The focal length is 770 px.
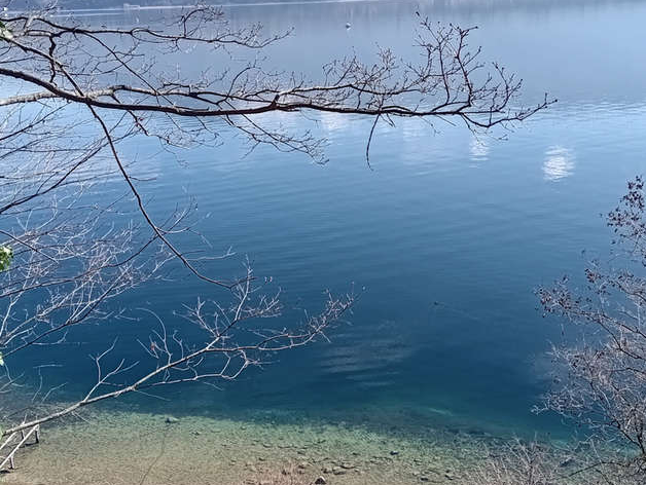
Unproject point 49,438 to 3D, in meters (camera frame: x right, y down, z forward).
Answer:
(-8.07, 5.79, 23.25)

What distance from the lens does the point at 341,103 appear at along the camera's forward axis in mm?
5047

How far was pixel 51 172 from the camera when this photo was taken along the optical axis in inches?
362

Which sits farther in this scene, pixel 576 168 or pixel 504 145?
pixel 504 145

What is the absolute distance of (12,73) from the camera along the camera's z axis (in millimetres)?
4523

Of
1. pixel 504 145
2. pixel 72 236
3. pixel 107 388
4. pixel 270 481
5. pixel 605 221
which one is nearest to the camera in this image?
pixel 72 236

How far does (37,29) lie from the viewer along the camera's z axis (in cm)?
627

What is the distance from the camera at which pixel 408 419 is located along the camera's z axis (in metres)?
23.0

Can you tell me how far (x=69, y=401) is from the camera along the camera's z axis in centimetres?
2409

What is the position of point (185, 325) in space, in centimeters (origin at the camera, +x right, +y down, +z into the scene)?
(-498, 300, 2827)

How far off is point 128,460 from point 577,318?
15.6 metres

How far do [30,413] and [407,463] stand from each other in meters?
11.3

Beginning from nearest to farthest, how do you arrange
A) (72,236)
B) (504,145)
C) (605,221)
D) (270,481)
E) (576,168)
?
(72,236), (270,481), (605,221), (576,168), (504,145)

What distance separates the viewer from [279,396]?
988 inches

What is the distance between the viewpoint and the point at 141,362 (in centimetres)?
2610

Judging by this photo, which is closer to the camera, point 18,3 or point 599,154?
point 18,3

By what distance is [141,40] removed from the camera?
20.7 ft

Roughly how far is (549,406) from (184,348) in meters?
11.8

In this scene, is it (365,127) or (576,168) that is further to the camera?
(365,127)

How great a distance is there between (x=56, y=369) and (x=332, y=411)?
9.89 metres

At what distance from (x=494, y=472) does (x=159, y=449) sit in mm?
9459

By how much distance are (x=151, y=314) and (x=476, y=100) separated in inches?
1019

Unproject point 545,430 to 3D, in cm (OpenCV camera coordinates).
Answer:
(639, 537, 2211)
